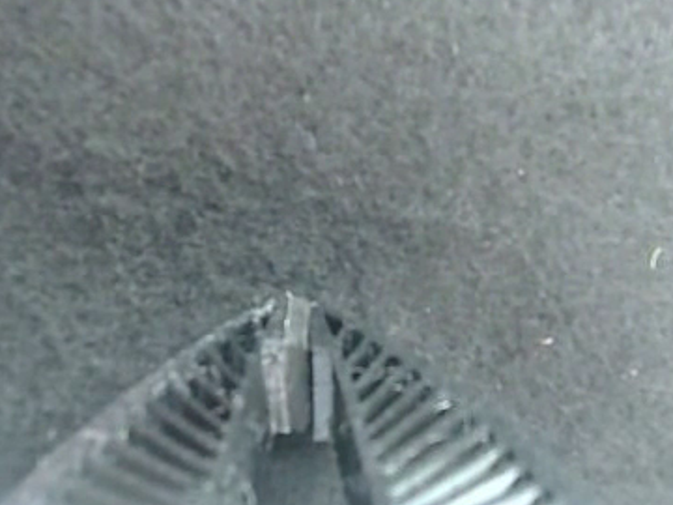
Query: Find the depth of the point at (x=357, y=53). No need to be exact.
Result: 5 in.
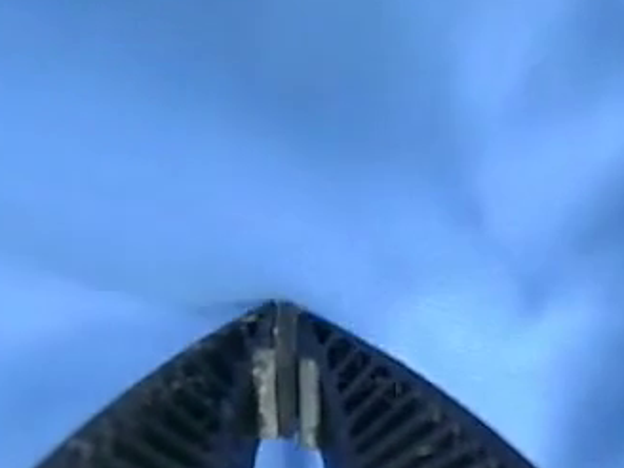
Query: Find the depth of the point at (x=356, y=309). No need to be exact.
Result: 5 in.
